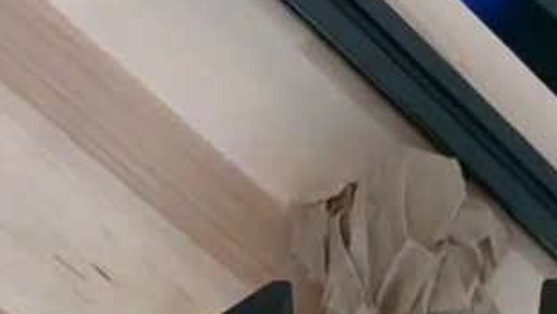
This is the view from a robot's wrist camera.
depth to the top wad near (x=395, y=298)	17.0 cm
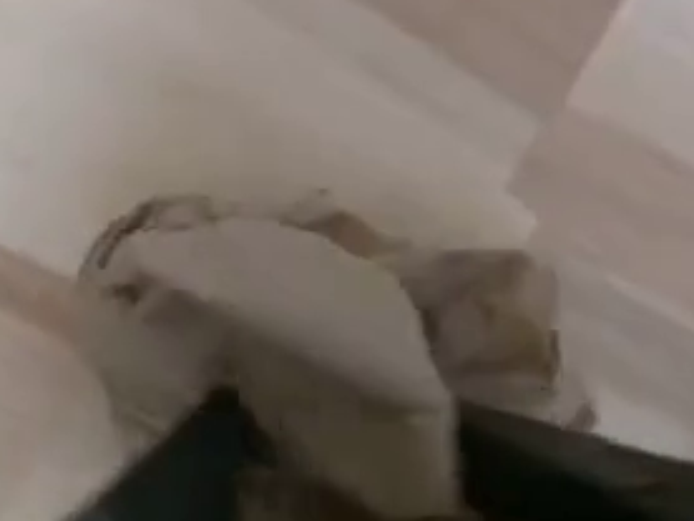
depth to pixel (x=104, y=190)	12.5 cm
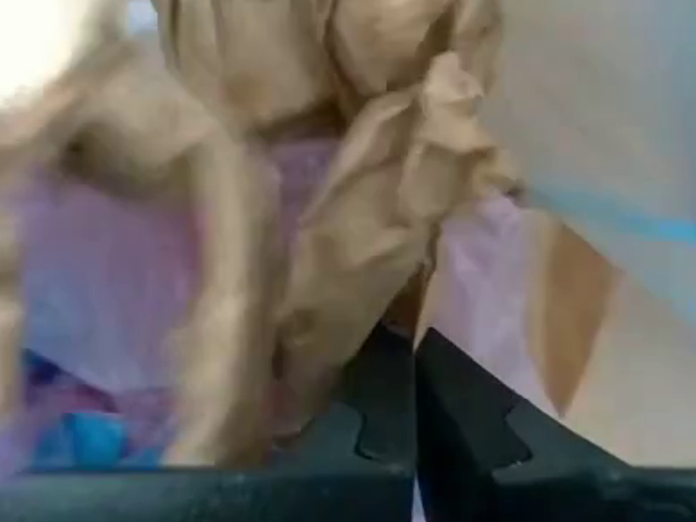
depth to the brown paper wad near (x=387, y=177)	12.9 cm
